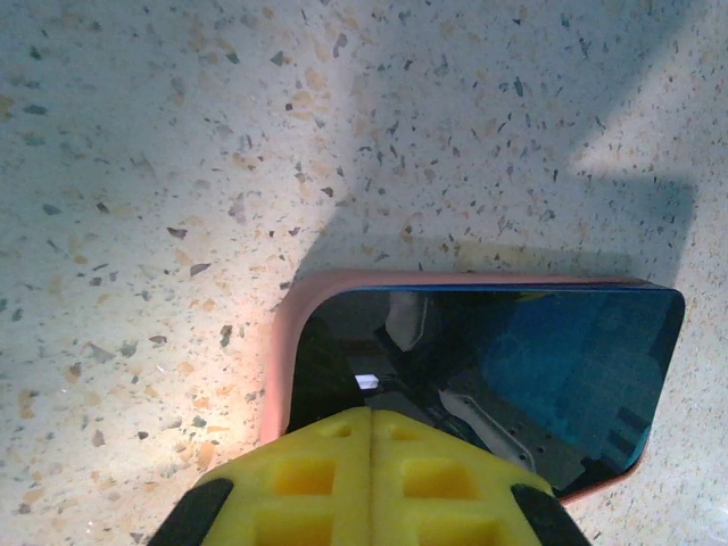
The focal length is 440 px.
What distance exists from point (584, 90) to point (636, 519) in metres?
0.195

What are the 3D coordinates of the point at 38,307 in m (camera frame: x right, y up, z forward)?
(-0.052, -0.006, 0.069)

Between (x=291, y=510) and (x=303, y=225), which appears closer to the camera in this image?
(x=291, y=510)

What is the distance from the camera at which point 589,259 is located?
0.149m

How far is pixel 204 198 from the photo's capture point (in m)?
0.080

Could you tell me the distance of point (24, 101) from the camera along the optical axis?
0.211 ft

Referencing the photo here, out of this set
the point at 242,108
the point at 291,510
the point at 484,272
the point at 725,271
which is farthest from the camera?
the point at 725,271

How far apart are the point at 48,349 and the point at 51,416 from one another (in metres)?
0.012

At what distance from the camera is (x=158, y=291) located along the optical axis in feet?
0.258

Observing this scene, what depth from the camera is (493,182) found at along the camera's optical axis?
4.66 inches

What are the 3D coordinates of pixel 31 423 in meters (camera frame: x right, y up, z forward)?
(-0.054, -0.025, 0.072)

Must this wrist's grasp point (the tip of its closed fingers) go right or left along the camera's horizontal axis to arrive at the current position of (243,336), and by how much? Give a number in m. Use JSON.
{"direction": "left", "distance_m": 0.025}

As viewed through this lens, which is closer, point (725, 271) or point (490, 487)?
point (490, 487)

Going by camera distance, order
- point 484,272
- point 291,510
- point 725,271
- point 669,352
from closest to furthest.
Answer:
point 291,510 → point 484,272 → point 669,352 → point 725,271

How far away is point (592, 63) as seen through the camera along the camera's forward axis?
0.434ft

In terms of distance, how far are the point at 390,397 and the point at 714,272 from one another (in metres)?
0.193

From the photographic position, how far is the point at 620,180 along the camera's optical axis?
0.496 ft

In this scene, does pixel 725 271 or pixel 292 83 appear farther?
pixel 725 271

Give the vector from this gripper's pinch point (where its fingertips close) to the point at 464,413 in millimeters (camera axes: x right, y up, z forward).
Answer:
(25, -3, 22)

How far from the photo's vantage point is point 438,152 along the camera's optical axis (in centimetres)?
10.7

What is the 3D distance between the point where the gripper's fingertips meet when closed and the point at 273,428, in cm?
2.0

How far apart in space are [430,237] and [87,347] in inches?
2.98

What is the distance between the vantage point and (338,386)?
0.092 m

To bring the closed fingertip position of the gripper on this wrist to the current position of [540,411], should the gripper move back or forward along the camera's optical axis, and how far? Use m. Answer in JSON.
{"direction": "forward", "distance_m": 0.040}

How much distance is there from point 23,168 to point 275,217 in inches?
1.60

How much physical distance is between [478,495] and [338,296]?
0.140 feet

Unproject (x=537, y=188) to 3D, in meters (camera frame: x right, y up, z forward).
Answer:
(0.050, 0.024, 0.128)
